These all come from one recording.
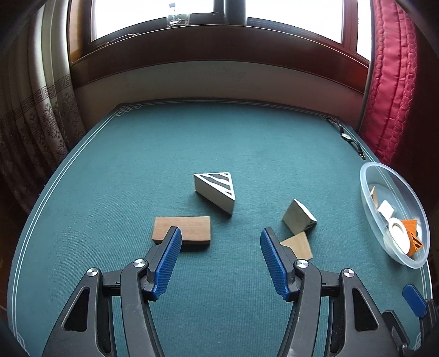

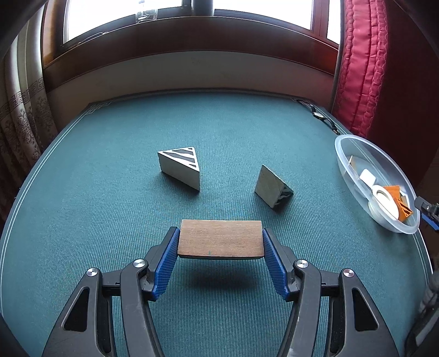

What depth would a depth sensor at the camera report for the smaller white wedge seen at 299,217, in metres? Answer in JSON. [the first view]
{"estimate_m": 0.16}

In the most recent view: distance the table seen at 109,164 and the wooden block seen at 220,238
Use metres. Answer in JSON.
{"estimate_m": 0.20}

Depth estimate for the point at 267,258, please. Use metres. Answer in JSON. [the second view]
{"estimate_m": 0.10}

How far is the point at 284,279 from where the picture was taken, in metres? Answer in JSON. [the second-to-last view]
{"estimate_m": 0.07}

